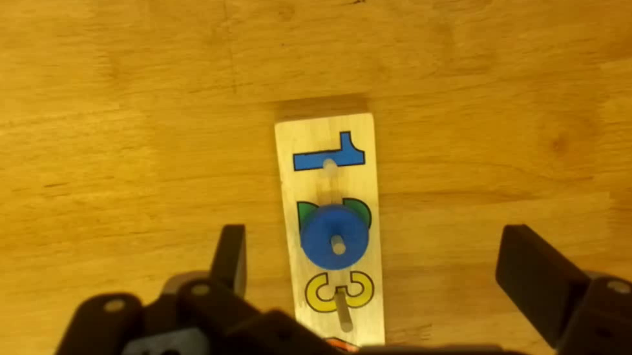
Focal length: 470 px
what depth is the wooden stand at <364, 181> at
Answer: About 0.257 m
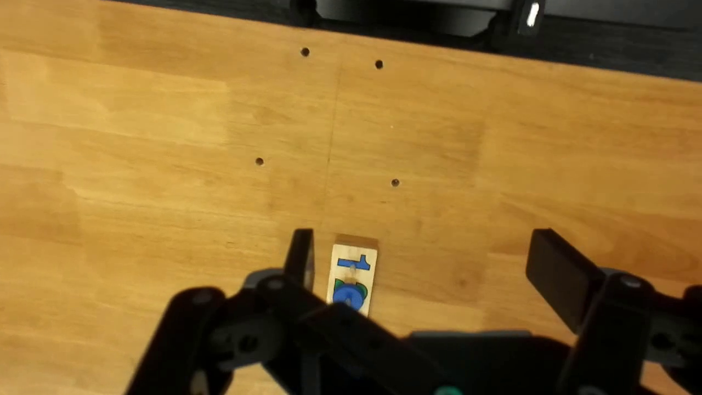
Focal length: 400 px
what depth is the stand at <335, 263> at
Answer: About 0.474 m
